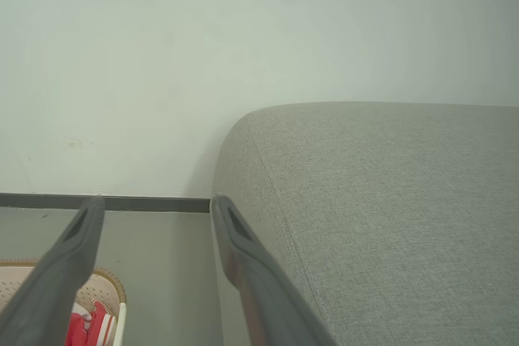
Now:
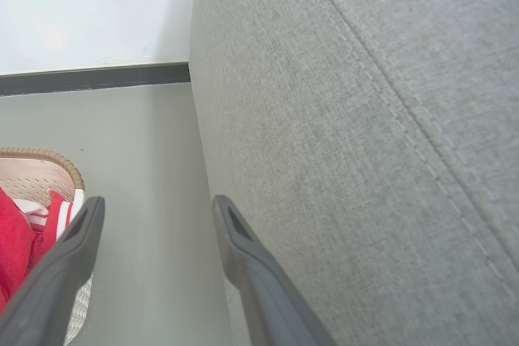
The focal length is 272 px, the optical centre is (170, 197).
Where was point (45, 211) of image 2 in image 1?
[89, 317]
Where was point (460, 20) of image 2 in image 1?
[347, 253]
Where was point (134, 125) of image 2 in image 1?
[163, 244]
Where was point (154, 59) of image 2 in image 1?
[183, 194]
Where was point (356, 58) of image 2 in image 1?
[297, 263]
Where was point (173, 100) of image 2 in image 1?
[195, 226]
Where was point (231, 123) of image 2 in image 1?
hidden
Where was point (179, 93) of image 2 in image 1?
[200, 221]
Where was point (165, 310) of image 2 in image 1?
out of view
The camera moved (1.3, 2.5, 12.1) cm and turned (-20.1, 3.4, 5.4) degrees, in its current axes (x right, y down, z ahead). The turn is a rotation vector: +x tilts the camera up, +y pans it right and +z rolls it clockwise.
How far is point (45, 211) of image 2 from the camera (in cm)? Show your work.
Match in image 1: (89, 317)
Lens distortion: small
With the camera's turn undone = (89, 317) rotated by (20.1, -3.4, -5.4) degrees = (86, 223)
Parallax in x = 86 − 45 = 41 px
Pixels from centre = 86 − 170 = -84 px
Depth = (focal length × move right − pixels from centre × move ahead) / parallax = (272 × 1.3 − (-84) × 12.1) / 41 = (353.6 − (-1016.4)) / 41 = 1370 / 41 = 33.4 cm
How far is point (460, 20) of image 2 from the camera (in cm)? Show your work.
Match in image 1: (347, 253)
Lens distortion: too large to triangulate
Estimated depth ≈ 9.8 cm
